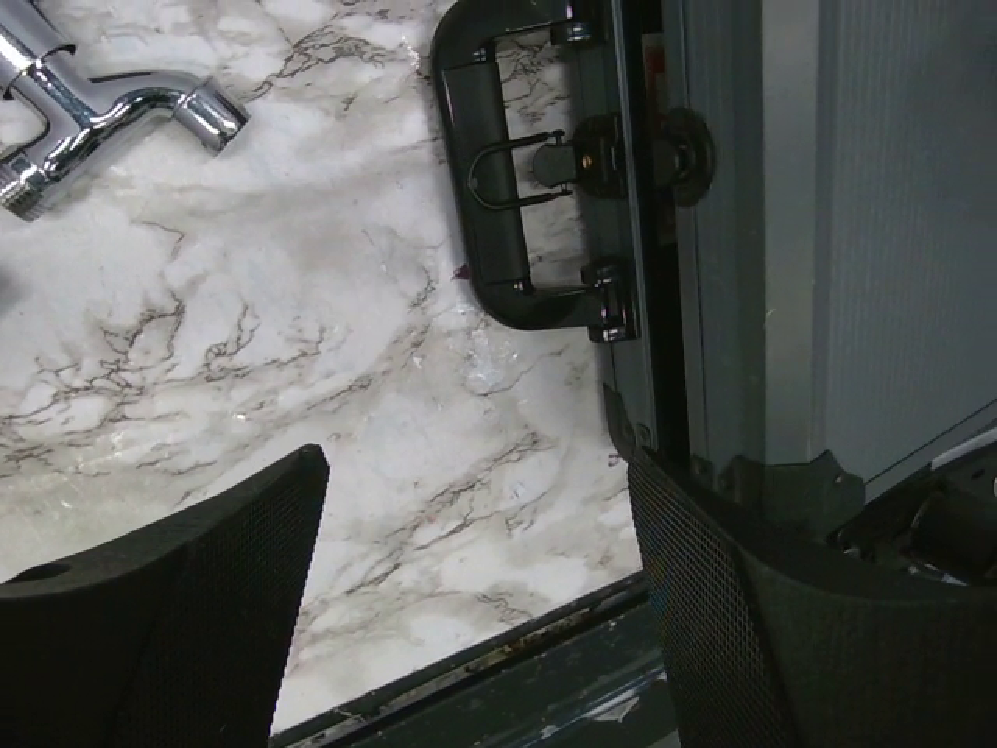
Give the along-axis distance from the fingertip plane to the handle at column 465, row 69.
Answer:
Approx. 6.5 inches.
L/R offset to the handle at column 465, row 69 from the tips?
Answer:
Left by 0.3 inches.
